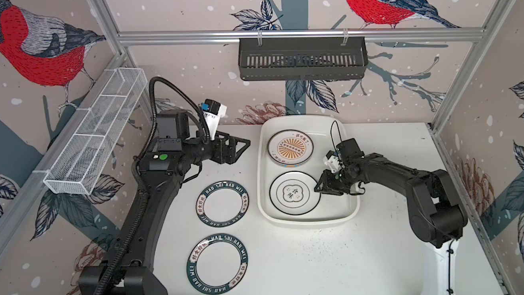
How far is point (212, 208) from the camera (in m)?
0.988
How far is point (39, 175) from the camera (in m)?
0.642
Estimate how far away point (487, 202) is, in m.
0.960
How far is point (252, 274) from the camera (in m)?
0.850
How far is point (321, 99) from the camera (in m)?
1.182
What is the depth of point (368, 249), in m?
0.898
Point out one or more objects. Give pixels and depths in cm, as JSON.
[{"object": "orange sunburst plate", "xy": [287, 147], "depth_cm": 113.3}, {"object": "horizontal aluminium frame bar", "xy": [251, 34], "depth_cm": 93.8}, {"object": "black hanging wire basket", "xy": [260, 58], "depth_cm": 95.6}]
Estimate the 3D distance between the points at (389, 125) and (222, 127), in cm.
72.1
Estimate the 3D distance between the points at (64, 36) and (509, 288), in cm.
144.5
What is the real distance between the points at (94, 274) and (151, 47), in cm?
82.3
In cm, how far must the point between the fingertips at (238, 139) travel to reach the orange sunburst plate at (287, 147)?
37.4
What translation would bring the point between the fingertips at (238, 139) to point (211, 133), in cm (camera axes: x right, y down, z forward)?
-5.3, -1.0, -8.4
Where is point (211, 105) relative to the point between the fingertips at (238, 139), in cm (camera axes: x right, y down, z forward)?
-4.6, -7.5, -11.0
